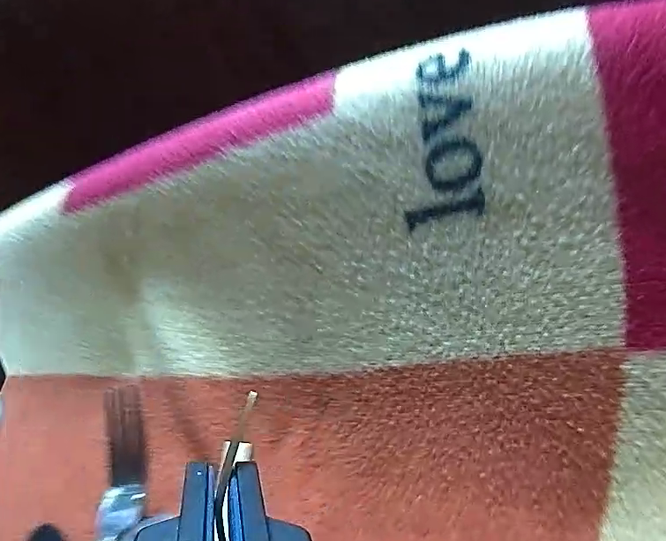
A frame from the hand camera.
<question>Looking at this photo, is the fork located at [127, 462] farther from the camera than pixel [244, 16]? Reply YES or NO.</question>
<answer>NO</answer>
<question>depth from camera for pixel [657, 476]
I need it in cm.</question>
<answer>Roughly 11.4 cm from the viewpoint.</answer>
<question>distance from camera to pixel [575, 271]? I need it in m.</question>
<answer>It's 0.136 m away.</answer>
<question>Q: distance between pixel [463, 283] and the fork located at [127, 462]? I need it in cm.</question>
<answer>About 15.3 cm, straight-line.</answer>
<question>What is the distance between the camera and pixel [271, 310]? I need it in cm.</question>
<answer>About 19.0 cm.</answer>
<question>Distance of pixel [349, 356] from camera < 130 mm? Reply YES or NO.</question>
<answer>NO</answer>
